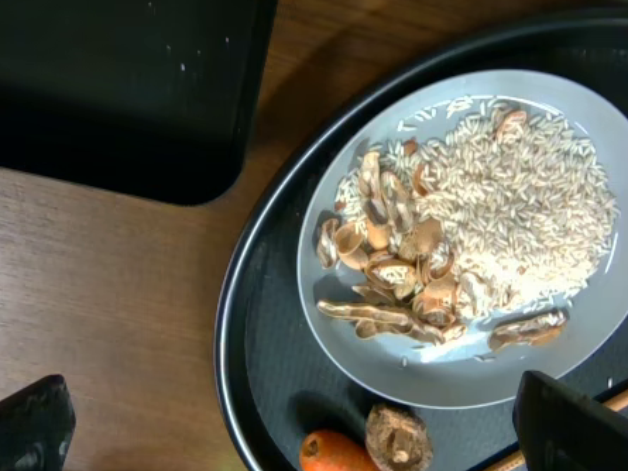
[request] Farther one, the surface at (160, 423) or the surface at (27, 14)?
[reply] The surface at (160, 423) sits farther back.
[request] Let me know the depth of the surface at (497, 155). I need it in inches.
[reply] The camera is 9.0 inches from the surface at (497, 155).
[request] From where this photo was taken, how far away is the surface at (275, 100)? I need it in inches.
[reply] The camera is 8.9 inches from the surface at (275, 100).
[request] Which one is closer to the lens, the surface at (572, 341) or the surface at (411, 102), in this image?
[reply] Closer: the surface at (411, 102)
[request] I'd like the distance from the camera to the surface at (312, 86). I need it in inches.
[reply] The depth is 8.8 inches.
